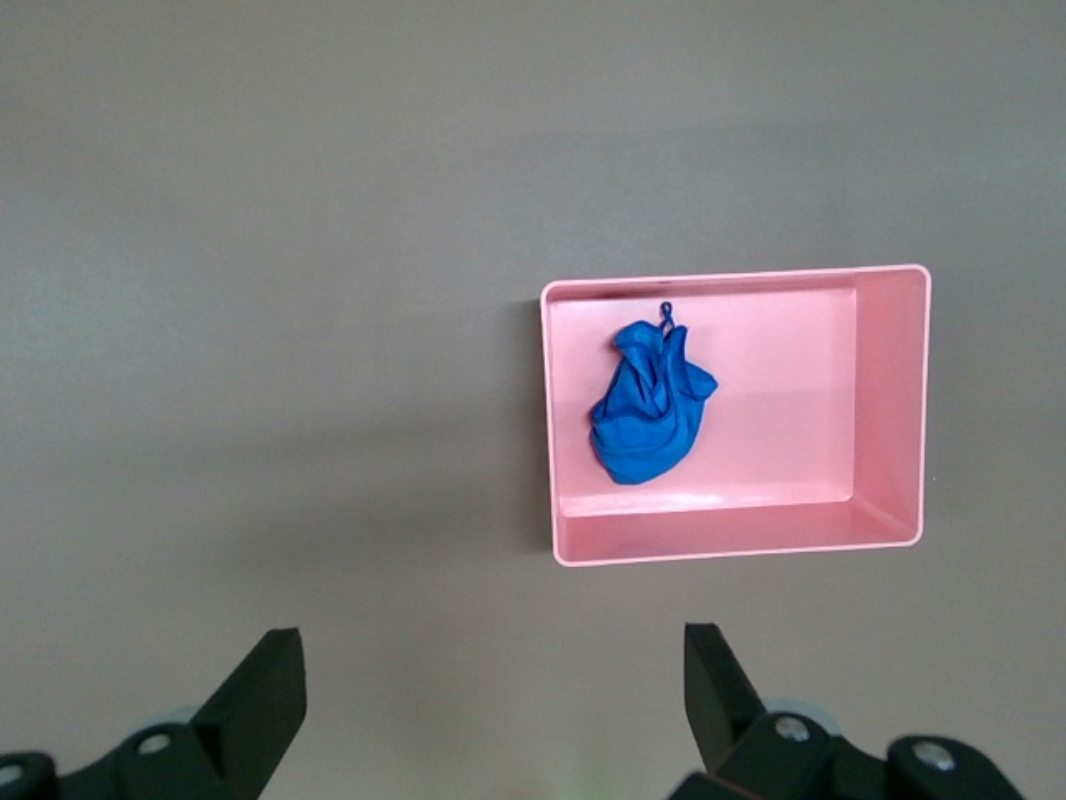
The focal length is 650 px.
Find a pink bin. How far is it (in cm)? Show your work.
Position in the image: (891, 419)
Edges: (547, 424), (925, 407)
Size in pixels = sqrt((925 - 547)^2 + (424 - 407)^2) = 378 px
Physical size ≈ 33.2 cm
Depth = focal length * physical size / size in pixels = 650 * 33.2 / 378 = 57.1 cm
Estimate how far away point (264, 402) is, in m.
0.622
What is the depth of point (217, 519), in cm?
63.9
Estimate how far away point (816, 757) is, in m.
0.098
